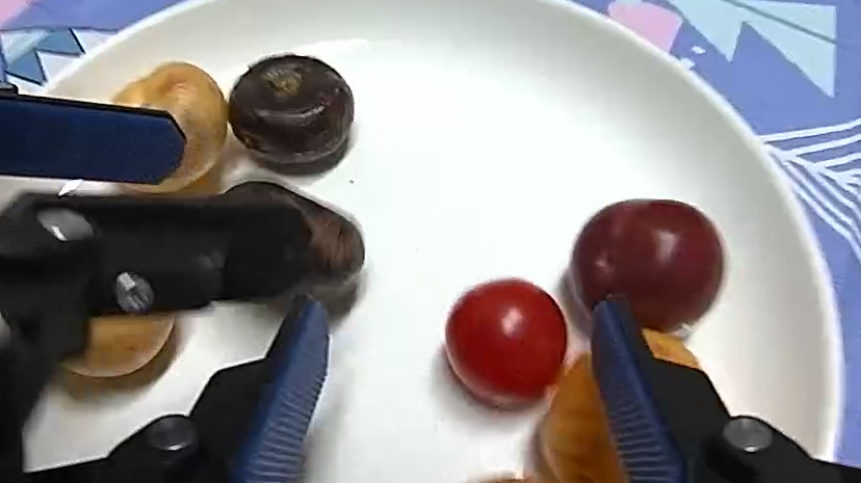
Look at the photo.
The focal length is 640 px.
**To push the dark red plum off the farther of the photo's left and right edges, which side of it do I poke, right or left?**
Right.

**Does a push to the right in the image carry the dark red plum away from or toward the small red tomato at 506,341?**
Away from.

**Scanning the photo from top to bottom, which of the dark red plum or the small red tomato at 506,341 would you reach first?**
The dark red plum.

